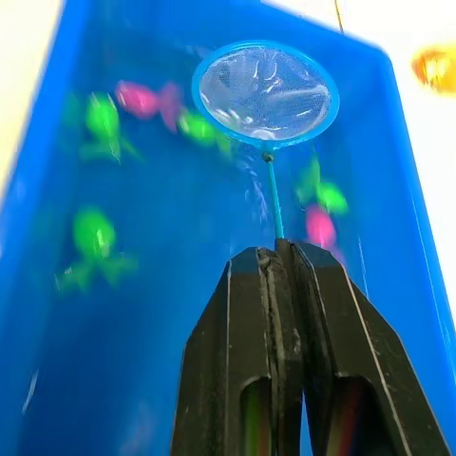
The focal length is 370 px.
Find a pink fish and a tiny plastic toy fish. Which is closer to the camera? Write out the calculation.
Pink fish: at (137, 99), depth ≈ 20.9 cm
Tiny plastic toy fish: at (94, 235), depth ≈ 16.9 cm
Depths: 16.9 < 20.9
Closer to the camera: tiny plastic toy fish
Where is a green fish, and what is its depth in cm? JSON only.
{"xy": [103, 123], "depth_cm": 19.4}
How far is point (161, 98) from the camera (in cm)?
21.7
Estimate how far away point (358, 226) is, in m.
0.231
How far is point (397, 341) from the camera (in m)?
0.063
